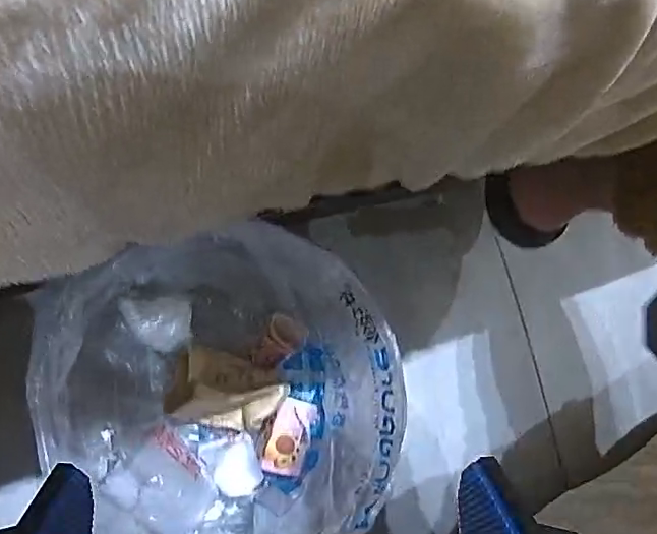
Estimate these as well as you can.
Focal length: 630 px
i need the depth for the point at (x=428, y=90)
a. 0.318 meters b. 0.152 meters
b
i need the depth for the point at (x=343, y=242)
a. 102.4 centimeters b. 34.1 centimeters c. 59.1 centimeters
c
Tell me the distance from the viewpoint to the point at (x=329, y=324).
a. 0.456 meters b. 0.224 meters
a
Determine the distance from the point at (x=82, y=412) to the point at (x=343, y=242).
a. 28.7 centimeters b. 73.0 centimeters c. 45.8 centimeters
a
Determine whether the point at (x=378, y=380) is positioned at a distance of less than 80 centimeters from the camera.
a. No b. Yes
b
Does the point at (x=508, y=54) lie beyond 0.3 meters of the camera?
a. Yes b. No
b
